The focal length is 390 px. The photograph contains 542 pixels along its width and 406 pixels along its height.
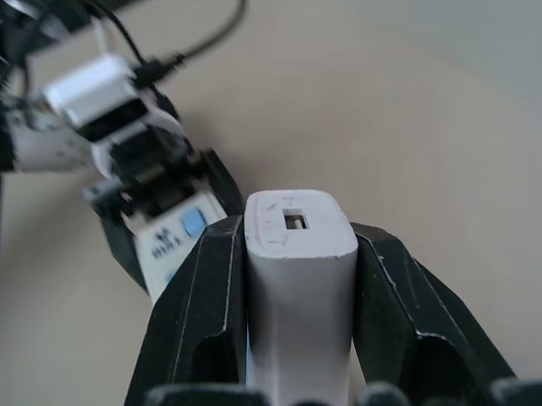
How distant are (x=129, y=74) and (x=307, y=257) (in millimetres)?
182

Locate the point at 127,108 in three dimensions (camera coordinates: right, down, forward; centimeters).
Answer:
(-8.3, -5.4, 22.0)

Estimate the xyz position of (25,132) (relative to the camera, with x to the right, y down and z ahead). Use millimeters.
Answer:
(-175, -50, 270)

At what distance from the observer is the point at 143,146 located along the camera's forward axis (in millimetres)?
236

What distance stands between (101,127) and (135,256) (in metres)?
0.077

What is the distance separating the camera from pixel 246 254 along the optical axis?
0.078 m

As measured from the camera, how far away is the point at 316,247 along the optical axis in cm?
7.6

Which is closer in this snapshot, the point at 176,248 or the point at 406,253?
the point at 406,253

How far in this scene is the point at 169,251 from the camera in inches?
8.52

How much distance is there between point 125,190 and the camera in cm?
23.3

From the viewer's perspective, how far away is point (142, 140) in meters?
0.237

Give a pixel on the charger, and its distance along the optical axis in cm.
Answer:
[299, 253], 7.4 cm

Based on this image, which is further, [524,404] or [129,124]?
[129,124]

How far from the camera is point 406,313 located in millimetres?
62

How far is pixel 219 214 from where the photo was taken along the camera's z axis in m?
0.228

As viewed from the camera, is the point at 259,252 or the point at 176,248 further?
the point at 176,248

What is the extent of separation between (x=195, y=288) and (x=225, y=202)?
0.571 ft

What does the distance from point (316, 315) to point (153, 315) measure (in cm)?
3.3
